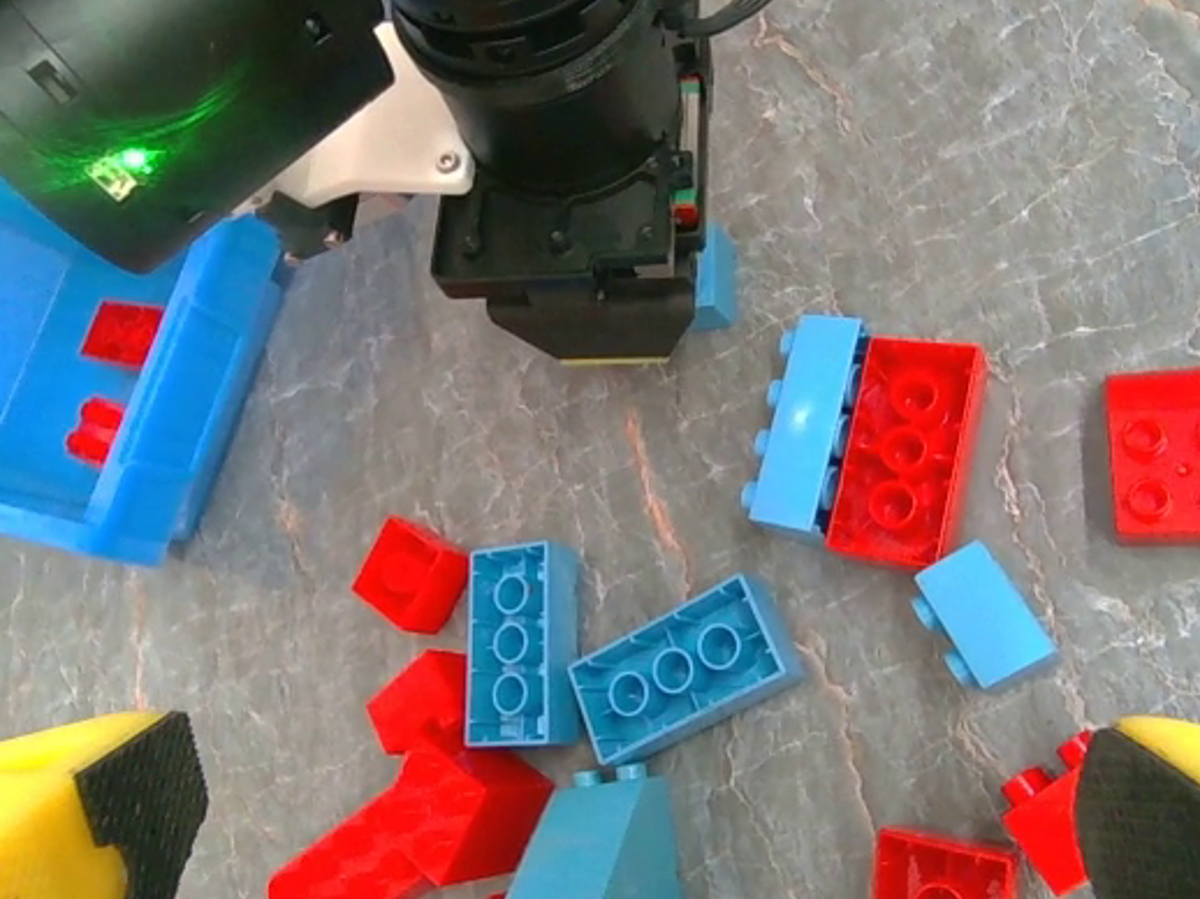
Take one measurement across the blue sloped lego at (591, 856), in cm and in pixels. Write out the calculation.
Real size ≈ 4.7 cm
Edges: (520, 864), (676, 848)
Size in the image = √((676 − 520)² + (864 − 848)²) = 157 px
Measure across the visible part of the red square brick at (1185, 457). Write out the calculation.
Real size ≈ 4.5 cm
Edges: (1178, 371), (1192, 542)
Size in the image = √((1192 − 1178)² + (542 − 371)²) = 172 px
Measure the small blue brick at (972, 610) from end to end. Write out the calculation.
Real size ≈ 3.2 cm
Edges: (941, 559), (1014, 677)
Size in the image = √((1014 − 941)² + (677 − 559)²) = 139 px
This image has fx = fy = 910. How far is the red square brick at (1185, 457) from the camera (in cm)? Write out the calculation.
Distance from the camera = focal length × real size / size in the image = 910 × 4.5 / 172 = 23.8 cm
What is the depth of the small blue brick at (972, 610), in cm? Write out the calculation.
Distance from the camera = focal length × real size / size in the image = 910 × 3.2 / 139 = 20.9 cm
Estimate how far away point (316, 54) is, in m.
0.15
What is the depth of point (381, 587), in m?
0.33
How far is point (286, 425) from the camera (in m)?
0.41
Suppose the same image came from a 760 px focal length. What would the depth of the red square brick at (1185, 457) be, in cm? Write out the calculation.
Distance from the camera = focal length × real size / size in the image = 760 × 4.5 / 172 = 19.9 cm
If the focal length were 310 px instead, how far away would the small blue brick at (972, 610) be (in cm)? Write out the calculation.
Distance from the camera = focal length × real size / size in the image = 310 × 3.2 / 139 = 7.1 cm
